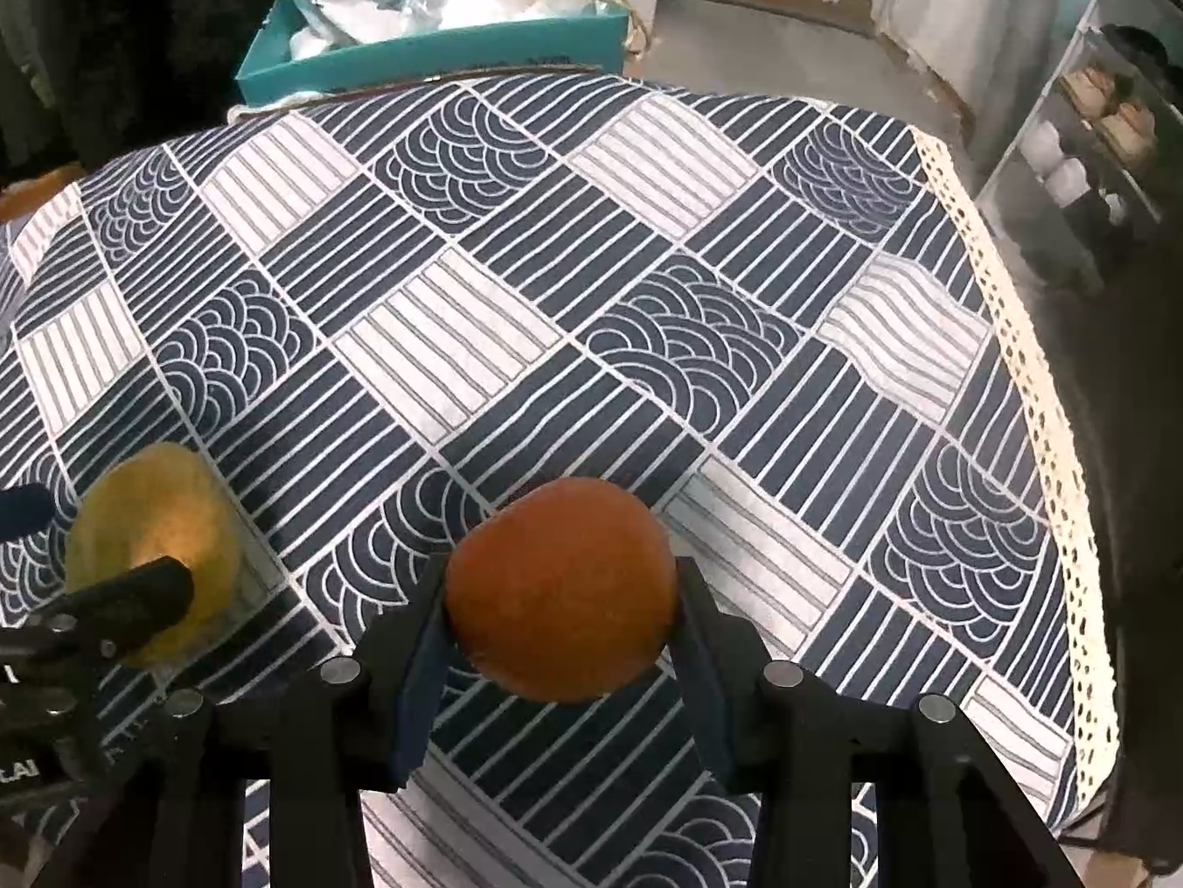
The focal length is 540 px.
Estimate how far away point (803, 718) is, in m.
0.065
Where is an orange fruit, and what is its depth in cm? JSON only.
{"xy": [561, 590], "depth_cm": 9.3}
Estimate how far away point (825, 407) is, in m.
0.201
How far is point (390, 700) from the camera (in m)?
0.074
